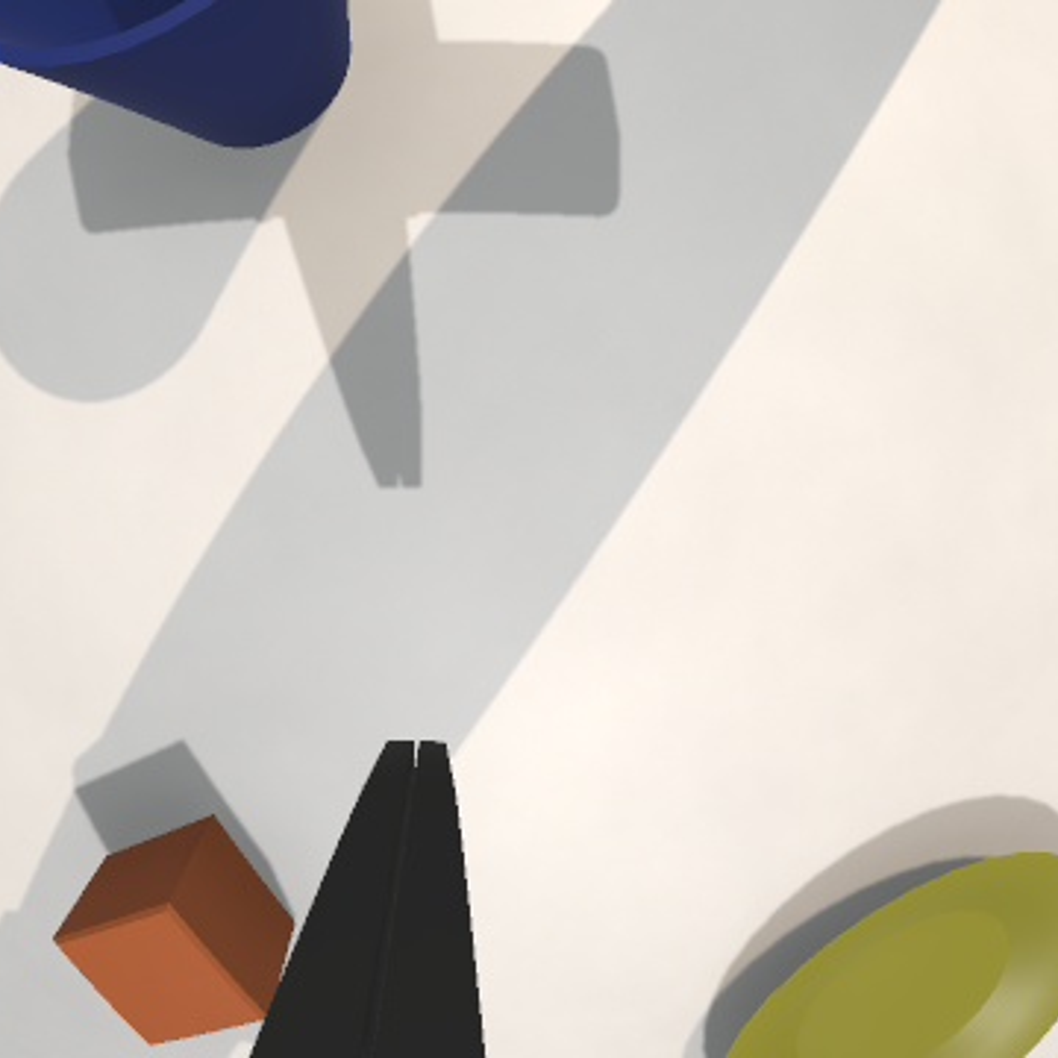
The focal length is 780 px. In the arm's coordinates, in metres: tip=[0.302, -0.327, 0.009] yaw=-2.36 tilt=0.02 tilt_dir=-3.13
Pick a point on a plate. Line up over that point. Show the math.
Plate: pixel (941, 968)
Going straight down, the gripper lands at: (432, 628)
Error right in the image ~ 0.195 m
Error up in the image ~ -0.147 m
Image right, in the arm's axes = (cos(yaw), sin(yaw)) = (cos(-2.36), sin(-2.36)) = (-0.710, -0.704)
Image up, in the arm's axes = (-sin(yaw), cos(yaw)) = (0.704, -0.710)
Move = error right * image right + error up * image up = 0.195 * (-0.710, -0.704) + (-0.147) * (0.704, -0.710) = (-0.242, -0.033) m
New position = tip + move = (0.302, -0.327) + (-0.242, -0.033) = (0.060, -0.360) m
Distance to move = sqrt((-0.242)**2 + (-0.033)**2) = 0.244 m
Already lined up (within 0.02 m)? 0.244 >= 0.02, so no
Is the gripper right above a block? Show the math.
Block: pixel (180, 936)
Going straight down, the gripper lands at: (432, 628)
Error right in the image ~ -0.065 m
Error up in the image ~ -0.071 m
Image right, in the arm's axes = (cos(yaw), sin(yaw)) = (cos(-2.36), sin(-2.36)) = (-0.710, -0.704)
Image up, in the arm's axes = (-sin(yaw), cos(yaw)) = (0.704, -0.710)
Move = error right * image right + error up * image up = -0.065 * (-0.710, -0.704) + (-0.071) * (0.704, -0.710) = (-0.004, 0.096) m
New position = tip + move = (0.302, -0.327) + (-0.004, 0.096) = (0.298, -0.231) m
Distance to move = sqrt((-0.004)**2 + 0.096**2) = 0.096 m
Lined up (within 0.02 m)? 0.096 >= 0.02, so no
